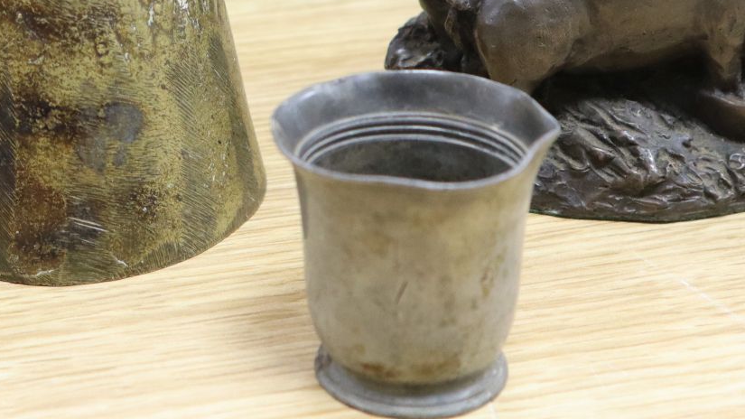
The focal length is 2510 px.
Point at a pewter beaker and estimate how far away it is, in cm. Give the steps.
Pixel: (413, 230)
Edges: (413, 71), (413, 414)
Apparent span = 414 − 71 = 343 px
True span ≈ 7.6 cm
Distance from the camera = focal length × true span ÷ apparent span = 2510 × 7.6 ÷ 343 = 55.6 cm
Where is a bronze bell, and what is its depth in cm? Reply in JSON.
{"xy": [79, 17], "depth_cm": 59.9}
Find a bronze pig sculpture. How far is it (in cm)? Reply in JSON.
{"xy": [649, 10], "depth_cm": 62.4}
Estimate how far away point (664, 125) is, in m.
0.64
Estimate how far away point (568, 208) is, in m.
0.64
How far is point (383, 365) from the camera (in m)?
0.56
